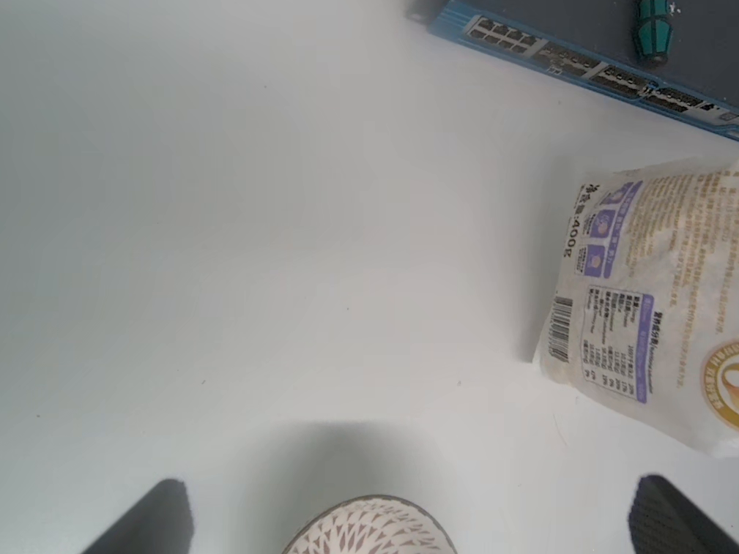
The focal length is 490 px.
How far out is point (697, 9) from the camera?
451mm

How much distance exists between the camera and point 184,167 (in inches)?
12.14

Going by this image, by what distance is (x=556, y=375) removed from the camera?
34.1cm

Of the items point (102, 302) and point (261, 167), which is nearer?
point (102, 302)

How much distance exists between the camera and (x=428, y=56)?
381mm

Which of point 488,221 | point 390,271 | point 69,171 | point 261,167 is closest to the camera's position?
point 69,171

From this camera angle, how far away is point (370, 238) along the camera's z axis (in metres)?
0.346

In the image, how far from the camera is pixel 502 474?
36.0 centimetres

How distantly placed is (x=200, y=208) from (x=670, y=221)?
0.923ft

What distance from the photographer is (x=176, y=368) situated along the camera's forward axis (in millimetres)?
295

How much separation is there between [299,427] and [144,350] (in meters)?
0.098

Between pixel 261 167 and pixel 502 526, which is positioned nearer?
pixel 261 167

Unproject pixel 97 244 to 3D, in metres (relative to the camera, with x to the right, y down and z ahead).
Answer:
(-0.151, -0.018, 0.288)

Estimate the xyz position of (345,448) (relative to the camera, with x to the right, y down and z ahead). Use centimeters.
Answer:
(-1.3, 9.9, 32.3)

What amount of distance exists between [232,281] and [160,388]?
0.066m

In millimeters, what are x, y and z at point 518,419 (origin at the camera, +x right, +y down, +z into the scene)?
(112, 98, 370)

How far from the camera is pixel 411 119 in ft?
1.209

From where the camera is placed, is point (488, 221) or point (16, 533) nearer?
point (16, 533)

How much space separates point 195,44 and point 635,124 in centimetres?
40.5

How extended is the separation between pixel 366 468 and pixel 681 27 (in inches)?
18.57

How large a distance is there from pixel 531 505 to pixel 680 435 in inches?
5.26

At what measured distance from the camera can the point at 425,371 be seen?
348mm

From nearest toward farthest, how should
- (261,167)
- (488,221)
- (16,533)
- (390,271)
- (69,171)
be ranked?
(16,533), (69,171), (261,167), (390,271), (488,221)
